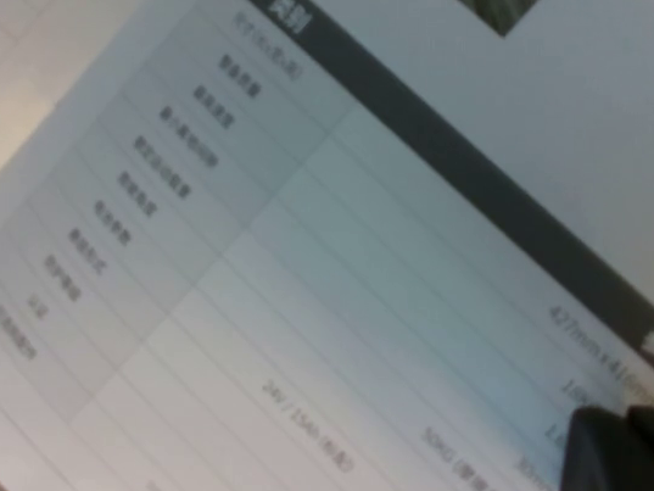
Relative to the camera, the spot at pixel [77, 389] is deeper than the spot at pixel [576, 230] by 22 millimetres.
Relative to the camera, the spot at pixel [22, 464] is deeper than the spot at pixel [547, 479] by 29 millimetres.
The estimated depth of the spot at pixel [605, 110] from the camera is 132 millimetres.
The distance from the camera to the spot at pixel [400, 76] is 141 millimetres.
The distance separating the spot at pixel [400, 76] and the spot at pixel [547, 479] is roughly 77 millimetres.
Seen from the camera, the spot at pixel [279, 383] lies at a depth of 142 millimetres.
